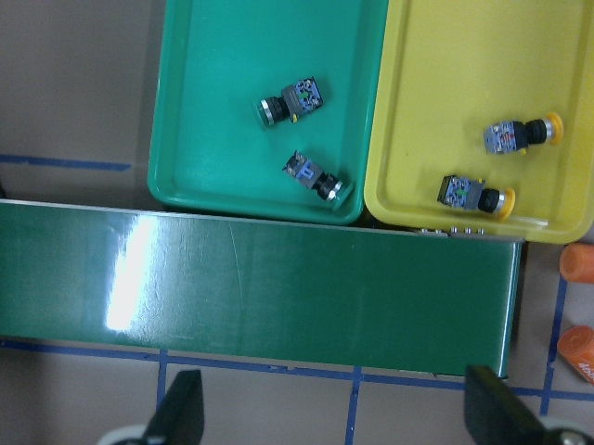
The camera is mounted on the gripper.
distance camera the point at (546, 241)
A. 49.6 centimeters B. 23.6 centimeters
A. 49.6 centimeters
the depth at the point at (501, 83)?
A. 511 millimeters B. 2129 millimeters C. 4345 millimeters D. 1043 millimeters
A. 511 millimeters
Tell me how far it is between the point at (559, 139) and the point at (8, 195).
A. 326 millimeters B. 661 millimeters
B. 661 millimeters
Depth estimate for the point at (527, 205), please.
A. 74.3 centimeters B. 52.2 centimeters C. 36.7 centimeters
B. 52.2 centimeters
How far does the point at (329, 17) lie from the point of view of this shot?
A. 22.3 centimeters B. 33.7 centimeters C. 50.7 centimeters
C. 50.7 centimeters
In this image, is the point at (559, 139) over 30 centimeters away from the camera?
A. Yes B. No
A. Yes
